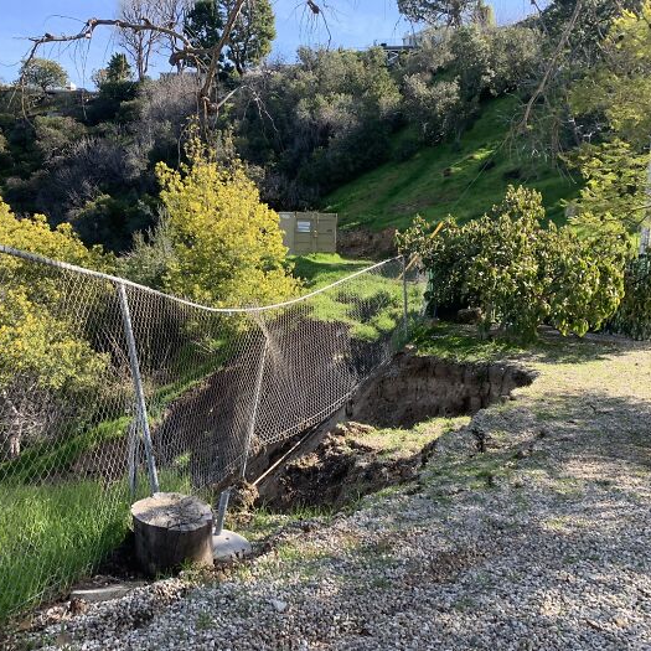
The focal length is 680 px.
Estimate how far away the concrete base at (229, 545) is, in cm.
413.3
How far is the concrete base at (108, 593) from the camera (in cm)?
327.0
